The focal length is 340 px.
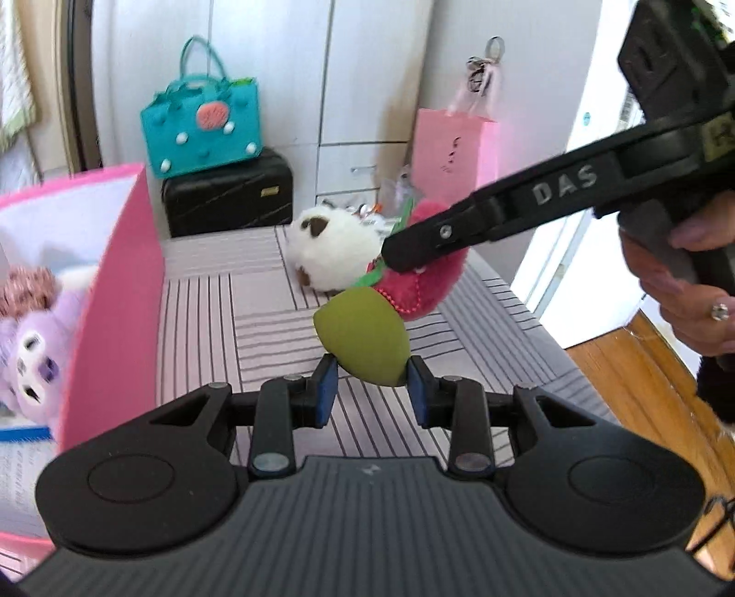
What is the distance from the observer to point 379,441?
20.8 cm

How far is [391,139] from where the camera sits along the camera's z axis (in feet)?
3.792

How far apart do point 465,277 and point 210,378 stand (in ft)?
0.872

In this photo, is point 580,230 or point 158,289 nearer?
point 158,289

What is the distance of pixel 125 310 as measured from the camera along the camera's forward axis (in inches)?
6.58

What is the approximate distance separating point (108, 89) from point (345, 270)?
0.923 metres

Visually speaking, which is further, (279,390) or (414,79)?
(414,79)

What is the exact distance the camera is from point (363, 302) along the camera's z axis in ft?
0.493

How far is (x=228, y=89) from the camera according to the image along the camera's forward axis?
664 millimetres

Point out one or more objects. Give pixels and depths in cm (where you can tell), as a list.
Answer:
- striped table (257, 330): 26.4 cm
- olive-green egg-shaped sponge (363, 337): 14.5 cm
- pink paper bag (452, 156): 87.4 cm
- purple plush (34, 353)

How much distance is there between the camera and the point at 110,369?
0.127m

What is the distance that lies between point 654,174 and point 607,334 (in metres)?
1.658

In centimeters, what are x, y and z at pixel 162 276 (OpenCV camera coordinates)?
(-19.7, -0.8, 28.3)

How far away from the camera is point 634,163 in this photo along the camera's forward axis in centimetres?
7.6

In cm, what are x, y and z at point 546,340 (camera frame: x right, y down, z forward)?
(16.9, 5.4, 29.8)

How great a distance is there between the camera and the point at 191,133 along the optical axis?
26.92 inches

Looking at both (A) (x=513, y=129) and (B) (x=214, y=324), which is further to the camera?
(A) (x=513, y=129)

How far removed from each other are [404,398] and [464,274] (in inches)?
6.82
